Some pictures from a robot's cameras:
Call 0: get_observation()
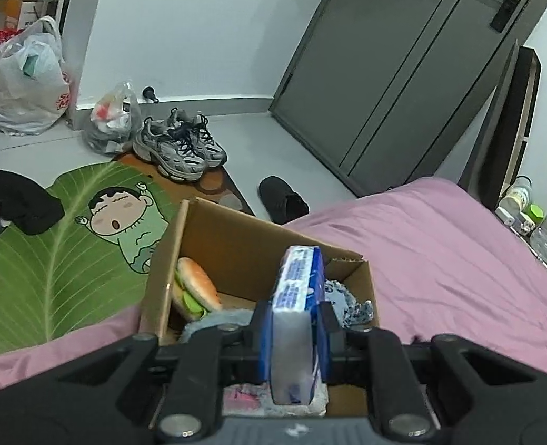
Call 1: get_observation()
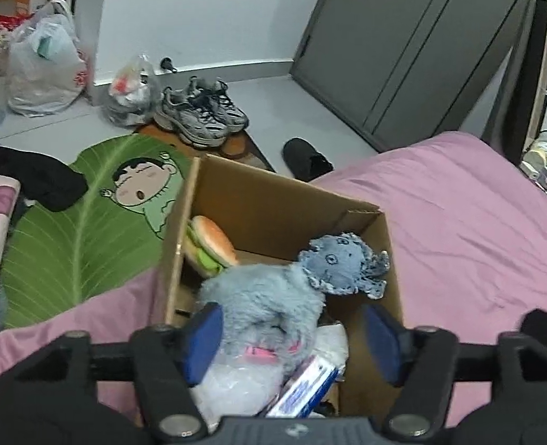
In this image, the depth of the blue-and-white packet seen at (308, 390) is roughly 0.2 metres.
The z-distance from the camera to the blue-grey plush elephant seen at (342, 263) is 0.3 metres.
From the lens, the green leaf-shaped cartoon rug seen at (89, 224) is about 0.9 metres away.
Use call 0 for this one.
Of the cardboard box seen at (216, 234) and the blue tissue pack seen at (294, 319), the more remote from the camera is the cardboard box.
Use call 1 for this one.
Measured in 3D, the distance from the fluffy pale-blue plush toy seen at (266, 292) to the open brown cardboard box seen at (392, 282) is 0.1 metres.
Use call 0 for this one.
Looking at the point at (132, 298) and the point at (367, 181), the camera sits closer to the point at (132, 298).
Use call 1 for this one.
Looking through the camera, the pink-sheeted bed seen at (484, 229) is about 0.5 metres away.
